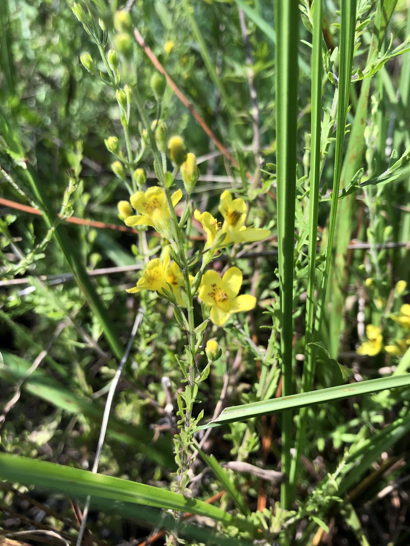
z offset the spot at pixel (365,452) from the spot at pixel (232,282) - 1.4 inches.
z offset the yellow flower at (224,294) from the spot at pixel (292,27) - 1.0 inches.
range the spot at pixel (288,168) to the yellow flower at (224,294) - 1.3 inches.
the spot at pixel (288,168) camera depth - 4.1 inches.
